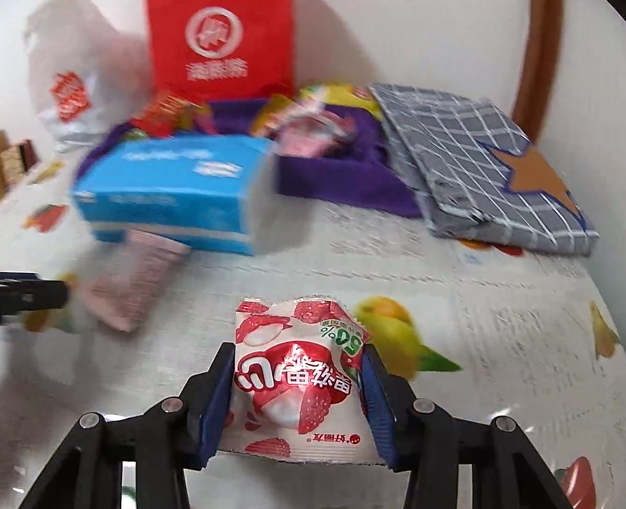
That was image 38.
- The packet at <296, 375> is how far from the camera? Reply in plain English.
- In camera coordinates, the packet at <296, 375> has a depth of 9.1 cm.
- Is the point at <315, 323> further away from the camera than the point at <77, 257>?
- No.
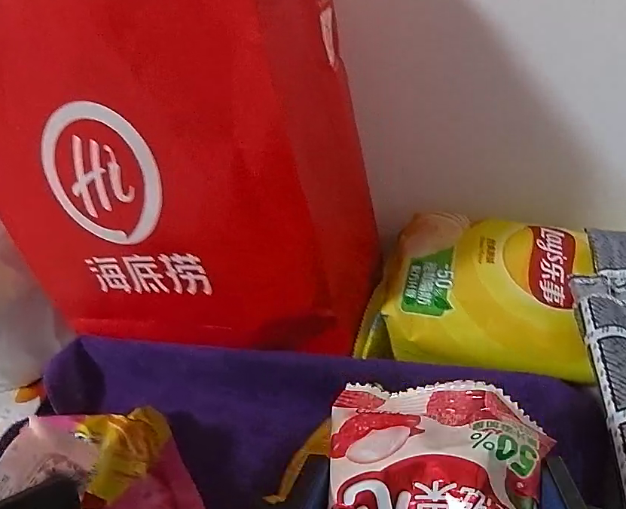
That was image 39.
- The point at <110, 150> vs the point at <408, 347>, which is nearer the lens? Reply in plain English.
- For the point at <110, 150> versus the point at <408, 347>, closer to the camera is the point at <110, 150>.
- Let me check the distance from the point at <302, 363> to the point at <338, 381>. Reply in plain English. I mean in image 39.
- The 3D distance between the point at <302, 363> and the point at <338, 381> comes to 2.2 cm.
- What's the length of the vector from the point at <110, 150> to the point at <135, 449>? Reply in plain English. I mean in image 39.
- The Euclidean distance from the point at <110, 150> to the point at <135, 449> measures 14.5 cm.
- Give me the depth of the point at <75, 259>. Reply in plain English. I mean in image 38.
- The point at <75, 259> lies at roughly 18.7 cm from the camera.
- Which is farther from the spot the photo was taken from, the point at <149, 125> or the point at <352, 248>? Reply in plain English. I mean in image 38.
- Of the point at <149, 125> and the point at <352, 248>, the more remote from the camera is the point at <149, 125>.
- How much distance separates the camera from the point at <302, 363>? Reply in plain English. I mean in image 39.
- The point at <302, 363> sits 24.5 cm from the camera.
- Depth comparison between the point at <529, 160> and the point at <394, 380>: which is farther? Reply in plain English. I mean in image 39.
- Between the point at <529, 160> and the point at <394, 380>, the object deeper in the scene is the point at <529, 160>.
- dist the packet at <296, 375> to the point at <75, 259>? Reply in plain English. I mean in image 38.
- distance from the packet at <296, 375> to the point at <75, 259> is roughly 22.4 cm
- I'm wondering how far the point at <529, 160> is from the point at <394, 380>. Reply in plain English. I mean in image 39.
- Going straight from the point at <394, 380> to the point at <529, 160> covers 16.9 cm.
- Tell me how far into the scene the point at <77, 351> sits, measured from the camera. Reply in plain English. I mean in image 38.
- Measured from the camera, the point at <77, 351> is 13.0 cm away.
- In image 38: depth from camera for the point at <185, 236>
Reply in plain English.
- The distance between the lens and the point at <185, 236> is 19.0 cm.
